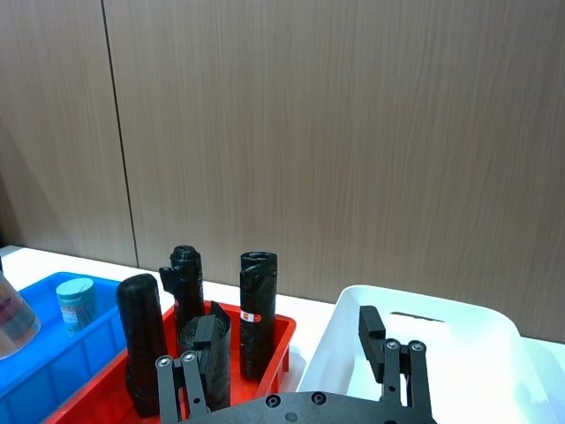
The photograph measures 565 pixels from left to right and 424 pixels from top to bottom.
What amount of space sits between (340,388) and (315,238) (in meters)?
0.245

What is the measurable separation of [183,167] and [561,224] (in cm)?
60.2

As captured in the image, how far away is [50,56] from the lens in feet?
2.146

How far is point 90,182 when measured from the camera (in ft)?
2.355

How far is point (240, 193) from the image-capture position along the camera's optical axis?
24.47 inches

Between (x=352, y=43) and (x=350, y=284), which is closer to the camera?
(x=352, y=43)

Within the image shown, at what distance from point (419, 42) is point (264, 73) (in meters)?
0.229

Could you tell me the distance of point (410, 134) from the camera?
0.507 metres

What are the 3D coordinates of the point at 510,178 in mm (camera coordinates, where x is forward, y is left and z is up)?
(483, -322, 47)

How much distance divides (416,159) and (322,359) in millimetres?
318

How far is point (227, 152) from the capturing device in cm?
60.6

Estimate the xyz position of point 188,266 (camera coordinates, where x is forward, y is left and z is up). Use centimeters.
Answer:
(44.1, 11.7, -6.8)

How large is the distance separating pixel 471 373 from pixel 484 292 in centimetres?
16.2

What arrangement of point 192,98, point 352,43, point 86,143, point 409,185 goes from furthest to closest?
point 86,143 > point 192,98 > point 409,185 > point 352,43

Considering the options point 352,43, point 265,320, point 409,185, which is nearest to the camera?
point 265,320

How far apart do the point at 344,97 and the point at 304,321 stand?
365 mm

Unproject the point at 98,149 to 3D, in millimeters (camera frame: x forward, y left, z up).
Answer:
(687, 363, 125)

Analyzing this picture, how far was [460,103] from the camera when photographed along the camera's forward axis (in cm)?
47.5

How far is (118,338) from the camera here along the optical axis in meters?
0.495

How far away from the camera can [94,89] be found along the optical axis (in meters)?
0.648

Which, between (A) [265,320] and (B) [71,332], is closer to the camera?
(A) [265,320]

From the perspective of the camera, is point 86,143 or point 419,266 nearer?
point 419,266

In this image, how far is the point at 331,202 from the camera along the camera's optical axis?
57.5cm
